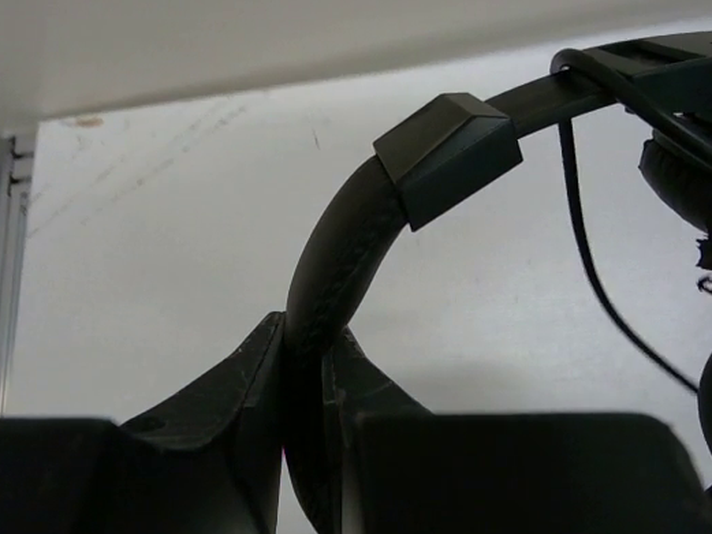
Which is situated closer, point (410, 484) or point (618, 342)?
point (410, 484)

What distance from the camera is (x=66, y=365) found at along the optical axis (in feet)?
1.519

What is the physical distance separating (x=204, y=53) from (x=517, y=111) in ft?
1.434

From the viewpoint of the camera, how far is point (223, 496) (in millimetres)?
60

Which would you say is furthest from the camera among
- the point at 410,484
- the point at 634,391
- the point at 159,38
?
the point at 159,38

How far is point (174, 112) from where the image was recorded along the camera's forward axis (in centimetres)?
52.2

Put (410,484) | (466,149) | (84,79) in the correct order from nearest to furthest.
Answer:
(410,484) → (466,149) → (84,79)

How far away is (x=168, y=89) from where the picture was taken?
1.709 ft

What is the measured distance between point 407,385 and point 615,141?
0.276 m

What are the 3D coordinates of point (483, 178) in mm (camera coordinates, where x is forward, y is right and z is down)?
(110, 26, -18)

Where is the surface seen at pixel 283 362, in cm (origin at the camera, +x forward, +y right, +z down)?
(11.5, -1.6, 2.1)

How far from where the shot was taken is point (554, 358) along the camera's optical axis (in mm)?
423

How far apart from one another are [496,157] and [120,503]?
0.311 feet

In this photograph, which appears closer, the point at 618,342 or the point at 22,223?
the point at 618,342

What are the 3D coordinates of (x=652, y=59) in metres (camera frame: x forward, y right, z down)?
(0.115, 0.063, -0.044)

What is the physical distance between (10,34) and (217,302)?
283mm

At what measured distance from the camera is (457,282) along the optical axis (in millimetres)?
448

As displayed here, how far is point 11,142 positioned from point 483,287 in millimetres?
512

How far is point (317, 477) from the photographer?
116 millimetres

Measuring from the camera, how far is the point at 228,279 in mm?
469

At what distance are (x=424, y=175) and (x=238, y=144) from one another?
0.429m

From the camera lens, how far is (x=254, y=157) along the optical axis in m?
0.499

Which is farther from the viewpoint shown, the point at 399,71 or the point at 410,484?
the point at 399,71
